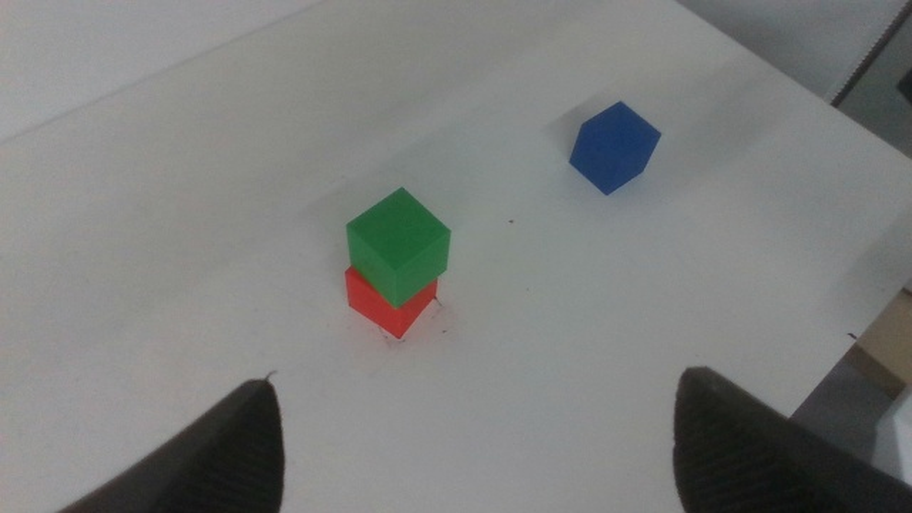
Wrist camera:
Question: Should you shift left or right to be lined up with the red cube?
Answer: left

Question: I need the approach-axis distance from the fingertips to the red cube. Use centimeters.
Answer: roughly 32.9 cm

